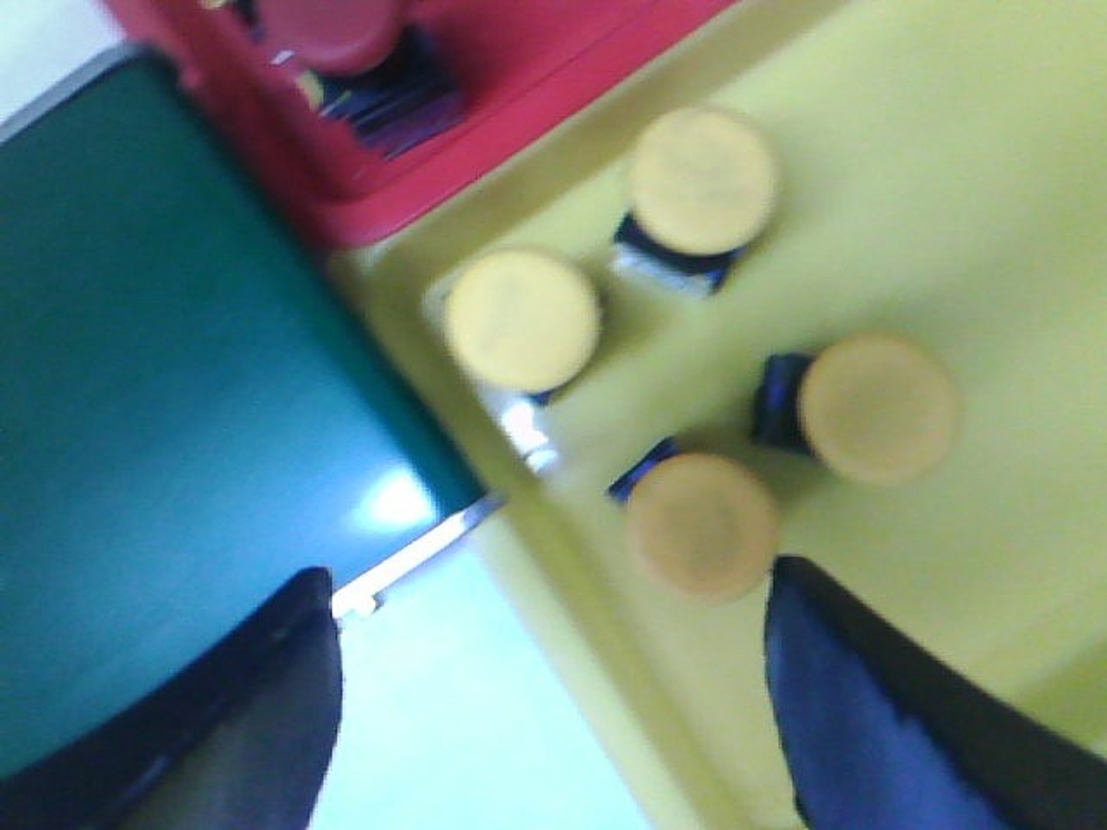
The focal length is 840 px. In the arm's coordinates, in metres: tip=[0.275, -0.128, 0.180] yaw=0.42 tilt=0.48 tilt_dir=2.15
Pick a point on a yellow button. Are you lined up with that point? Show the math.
Yellow button: pixel (701, 514)
Where the gripper would land: (602, 548)
Error right in the picture ≈ 0.027 m
Error up in the picture ≈ 0.012 m
Picture right, in the arm's axes = (cos(yaw), sin(yaw)) = (cos(0.42), sin(0.42)) = (0.913, 0.408)
Picture up, in the arm's axes = (-sin(yaw), cos(yaw)) = (-0.408, 0.913)
Move = error right × picture right + error up × picture up = 0.027 × (0.913, 0.408) + 0.012 × (-0.408, 0.913) = (0.020, 0.022) m
Goal = tip + move = (0.275, -0.128) + (0.020, 0.022) = (0.295, -0.106) m
Length of the move = √(0.020² + 0.022²) = 0.030 m
Lined up (within 0.02 m)? 0.030 ≥ 0.02, so no
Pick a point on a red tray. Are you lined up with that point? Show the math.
Red tray: pixel (531, 61)
Where the gripper would land: (602, 548)
Error right in the picture ≈ -0.018 m
Error up in the picture ≈ 0.161 m
Picture right, in the arm's axes = (cos(yaw), sin(yaw)) = (cos(0.42), sin(0.42)) = (0.913, 0.408)
Picture up, in the arm's axes = (-sin(yaw), cos(yaw)) = (-0.408, 0.913)
Move = error right × picture right + error up × picture up = -0.018 × (0.913, 0.408) + 0.161 × (-0.408, 0.913) = (-0.082, 0.140) m
Goal = tip + move = (0.275, -0.128) + (-0.082, 0.140) = (0.193, 0.012) m
Length of the move = √((-0.082)² + 0.140²) = 0.162 m
Lined up (within 0.02 m)? 0.162 ≥ 0.02, so no
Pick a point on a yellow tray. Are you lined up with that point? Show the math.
Yellow tray: pixel (936, 128)
Where the gripper would land: (602, 548)
Error right in the picture ≈ 0.115 m
Error up in the picture ≈ 0.134 m
Picture right, in the arm's axes = (cos(yaw), sin(yaw)) = (cos(0.42), sin(0.42)) = (0.913, 0.408)
Picture up, in the arm's axes = (-sin(yaw), cos(yaw)) = (-0.408, 0.913)
Move = error right × picture right + error up × picture up = 0.115 × (0.913, 0.408) + 0.134 × (-0.408, 0.913) = (0.050, 0.169) m
Goal = tip + move = (0.275, -0.128) + (0.050, 0.169) = (0.325, 0.041) m
Length of the move = √(0.050² + 0.169²) = 0.176 m
Lined up (within 0.02 m)? 0.176 ≥ 0.02, so no
